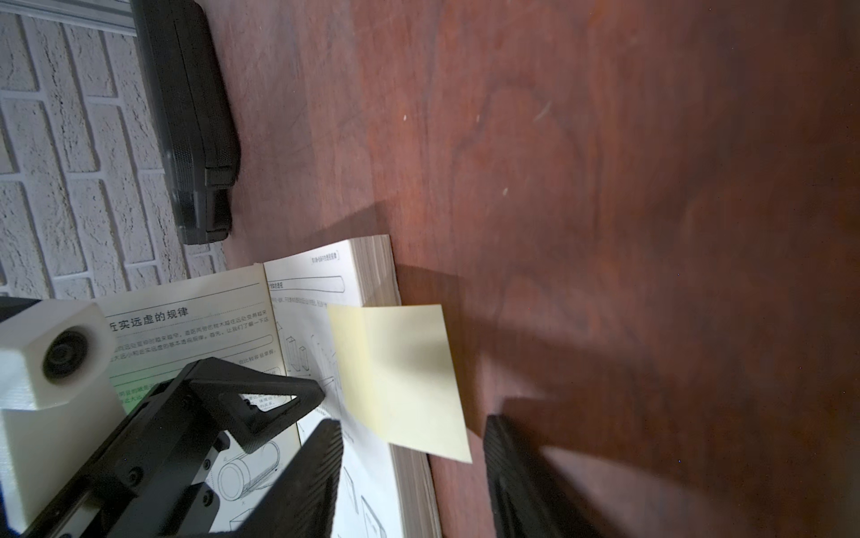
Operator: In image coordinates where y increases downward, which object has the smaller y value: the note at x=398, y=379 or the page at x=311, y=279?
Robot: the page
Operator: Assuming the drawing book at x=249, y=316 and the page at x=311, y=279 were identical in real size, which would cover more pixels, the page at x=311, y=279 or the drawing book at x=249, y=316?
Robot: the page
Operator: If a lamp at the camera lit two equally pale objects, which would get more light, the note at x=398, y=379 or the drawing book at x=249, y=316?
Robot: the note
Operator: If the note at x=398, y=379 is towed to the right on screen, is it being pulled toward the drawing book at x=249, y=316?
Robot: no
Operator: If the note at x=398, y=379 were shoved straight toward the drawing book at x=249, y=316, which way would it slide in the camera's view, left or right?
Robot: left
